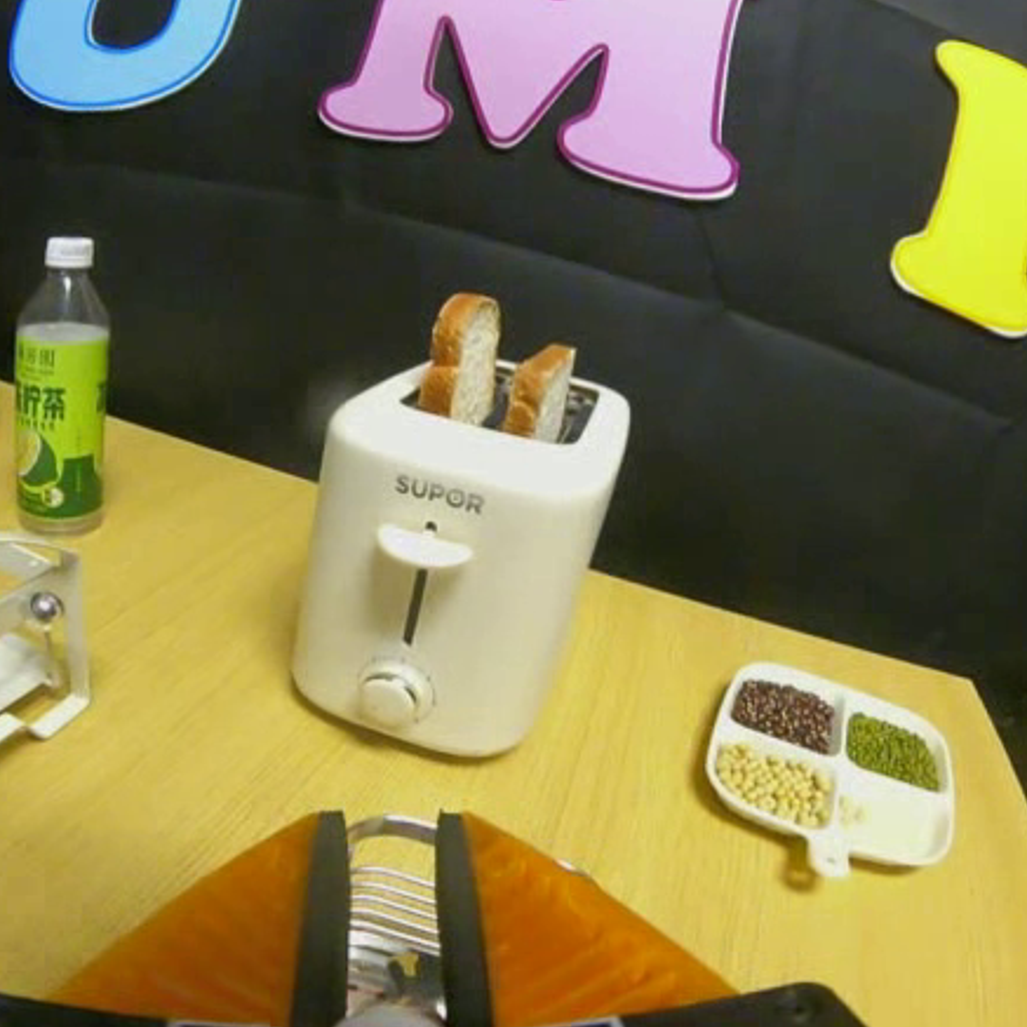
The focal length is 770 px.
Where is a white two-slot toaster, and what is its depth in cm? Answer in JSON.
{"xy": [461, 508], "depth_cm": 29.6}
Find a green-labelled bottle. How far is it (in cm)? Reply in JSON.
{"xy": [64, 325], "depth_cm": 40.5}
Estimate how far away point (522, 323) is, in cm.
60.0
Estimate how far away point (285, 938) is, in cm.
9.3
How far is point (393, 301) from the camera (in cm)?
61.1
